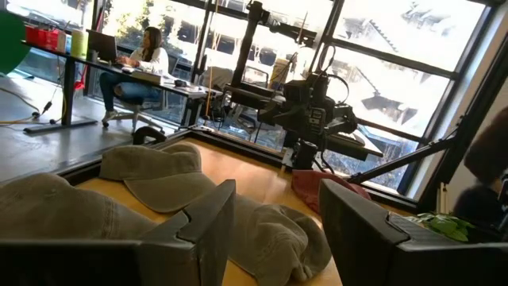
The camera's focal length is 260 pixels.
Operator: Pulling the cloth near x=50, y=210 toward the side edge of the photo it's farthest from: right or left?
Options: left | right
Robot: right
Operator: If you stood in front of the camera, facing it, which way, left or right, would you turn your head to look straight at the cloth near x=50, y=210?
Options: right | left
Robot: right
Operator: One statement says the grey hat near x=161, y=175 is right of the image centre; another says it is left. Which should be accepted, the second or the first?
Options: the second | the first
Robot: the second
